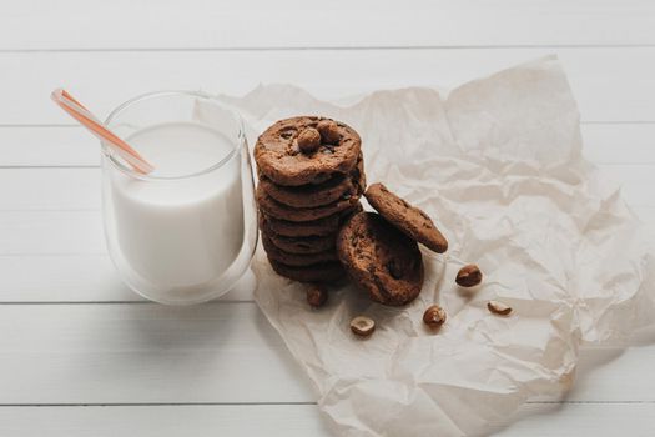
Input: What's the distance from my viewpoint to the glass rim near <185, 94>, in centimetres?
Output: 89.9 cm.
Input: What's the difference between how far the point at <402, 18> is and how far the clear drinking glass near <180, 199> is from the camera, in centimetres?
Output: 27.4 cm.
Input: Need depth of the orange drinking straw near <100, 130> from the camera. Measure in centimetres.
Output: 84.4 cm.
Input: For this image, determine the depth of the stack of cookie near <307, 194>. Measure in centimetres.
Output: 87.7 cm.
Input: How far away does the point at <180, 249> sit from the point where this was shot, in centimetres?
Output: 87.4 cm.
